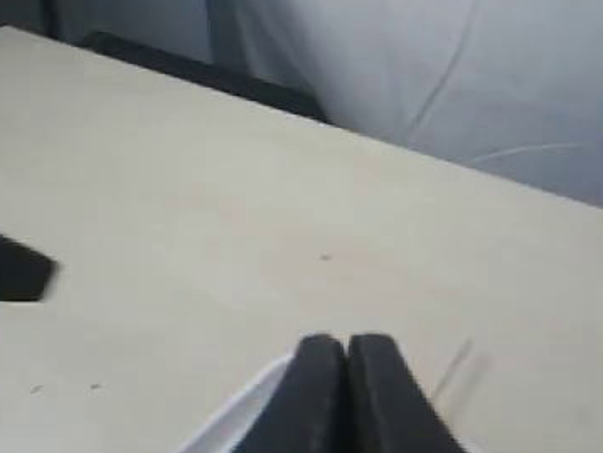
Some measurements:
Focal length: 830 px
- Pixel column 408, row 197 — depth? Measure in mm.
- 770 mm
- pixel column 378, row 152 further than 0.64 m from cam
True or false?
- true
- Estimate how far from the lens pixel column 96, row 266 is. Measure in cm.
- 72 cm
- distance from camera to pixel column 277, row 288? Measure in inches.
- 27 in
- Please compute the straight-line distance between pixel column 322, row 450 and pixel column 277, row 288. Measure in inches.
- 24 in
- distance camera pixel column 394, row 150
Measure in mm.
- 834 mm
